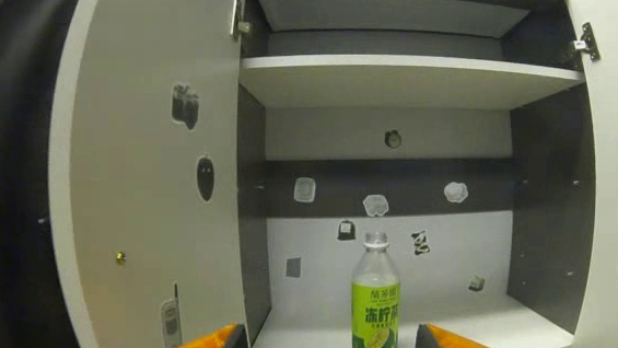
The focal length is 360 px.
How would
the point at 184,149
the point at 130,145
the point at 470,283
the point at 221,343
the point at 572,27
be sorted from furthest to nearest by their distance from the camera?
1. the point at 470,283
2. the point at 572,27
3. the point at 184,149
4. the point at 130,145
5. the point at 221,343

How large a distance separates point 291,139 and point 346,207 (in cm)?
16.9

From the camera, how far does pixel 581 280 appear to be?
0.360 meters

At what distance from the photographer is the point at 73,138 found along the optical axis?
122 mm

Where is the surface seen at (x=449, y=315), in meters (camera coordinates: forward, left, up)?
(0.534, -0.243, -0.284)

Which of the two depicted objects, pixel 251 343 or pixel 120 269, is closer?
pixel 120 269

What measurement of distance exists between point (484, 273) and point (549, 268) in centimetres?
16.6

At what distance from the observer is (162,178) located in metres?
0.205

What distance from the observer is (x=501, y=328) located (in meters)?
0.451

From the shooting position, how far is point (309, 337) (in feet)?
1.636

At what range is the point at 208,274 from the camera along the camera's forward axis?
0.270 metres

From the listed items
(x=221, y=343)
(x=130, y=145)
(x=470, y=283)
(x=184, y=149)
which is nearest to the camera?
(x=221, y=343)

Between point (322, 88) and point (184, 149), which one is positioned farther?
point (322, 88)

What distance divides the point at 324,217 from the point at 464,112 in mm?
350

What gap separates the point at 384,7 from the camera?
0.513 m

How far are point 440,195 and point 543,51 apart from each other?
34.8 centimetres

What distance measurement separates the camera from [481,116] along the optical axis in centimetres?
61.2

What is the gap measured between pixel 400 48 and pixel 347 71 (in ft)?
0.911

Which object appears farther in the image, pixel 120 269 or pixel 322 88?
pixel 322 88

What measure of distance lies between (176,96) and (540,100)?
1.826 ft

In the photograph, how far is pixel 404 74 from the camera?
16.76 inches

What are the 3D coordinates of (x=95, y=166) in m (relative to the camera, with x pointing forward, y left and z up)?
(0.138, 0.097, 0.004)

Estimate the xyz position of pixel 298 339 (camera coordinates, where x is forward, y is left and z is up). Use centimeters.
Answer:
(48.9, 2.1, -29.2)
